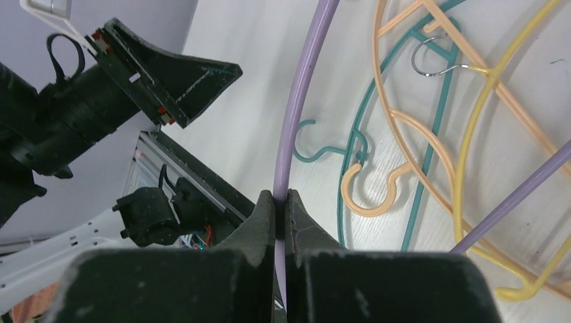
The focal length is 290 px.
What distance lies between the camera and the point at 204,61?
0.273 metres

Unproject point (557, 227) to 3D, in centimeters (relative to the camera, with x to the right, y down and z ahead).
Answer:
(24.5, 5.8, 25.9)

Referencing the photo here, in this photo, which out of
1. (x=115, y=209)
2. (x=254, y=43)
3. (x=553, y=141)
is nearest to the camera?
(x=553, y=141)

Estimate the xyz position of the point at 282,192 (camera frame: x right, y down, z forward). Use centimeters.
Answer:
(-0.1, 1.3, 12.8)

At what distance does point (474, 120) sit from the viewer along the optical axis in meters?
0.288

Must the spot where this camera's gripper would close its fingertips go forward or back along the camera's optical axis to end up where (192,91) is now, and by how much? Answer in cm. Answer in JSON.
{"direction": "forward", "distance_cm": 12.6}

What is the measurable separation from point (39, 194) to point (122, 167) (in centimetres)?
48.6

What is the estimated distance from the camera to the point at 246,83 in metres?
0.503

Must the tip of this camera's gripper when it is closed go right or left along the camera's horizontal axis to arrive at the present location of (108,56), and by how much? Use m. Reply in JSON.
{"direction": "left", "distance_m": 0.140}

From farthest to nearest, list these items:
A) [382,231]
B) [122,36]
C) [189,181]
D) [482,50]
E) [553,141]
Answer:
[189,181] → [382,231] → [482,50] → [553,141] → [122,36]

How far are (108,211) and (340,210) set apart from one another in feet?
1.138

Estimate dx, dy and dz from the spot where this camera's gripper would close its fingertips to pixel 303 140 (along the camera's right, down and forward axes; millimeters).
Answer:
(30, -49, 278)

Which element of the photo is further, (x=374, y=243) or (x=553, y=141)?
(x=374, y=243)

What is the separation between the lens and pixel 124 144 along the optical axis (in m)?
0.705

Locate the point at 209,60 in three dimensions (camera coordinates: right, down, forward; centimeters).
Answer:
(-7.1, -9.7, 27.6)

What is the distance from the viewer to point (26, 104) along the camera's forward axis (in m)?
0.230

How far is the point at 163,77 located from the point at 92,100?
0.210ft

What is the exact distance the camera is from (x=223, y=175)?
53.0 cm

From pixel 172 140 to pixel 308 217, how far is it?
59.7 centimetres

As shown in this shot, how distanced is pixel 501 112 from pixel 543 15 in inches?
3.58

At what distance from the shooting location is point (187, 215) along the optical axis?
19.72 inches

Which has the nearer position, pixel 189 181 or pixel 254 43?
pixel 254 43

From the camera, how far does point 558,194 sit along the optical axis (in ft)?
0.851

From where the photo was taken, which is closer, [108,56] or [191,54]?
[108,56]

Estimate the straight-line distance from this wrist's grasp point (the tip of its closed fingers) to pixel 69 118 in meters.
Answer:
0.219

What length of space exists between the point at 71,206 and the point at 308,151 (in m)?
0.605

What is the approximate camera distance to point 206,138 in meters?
0.565
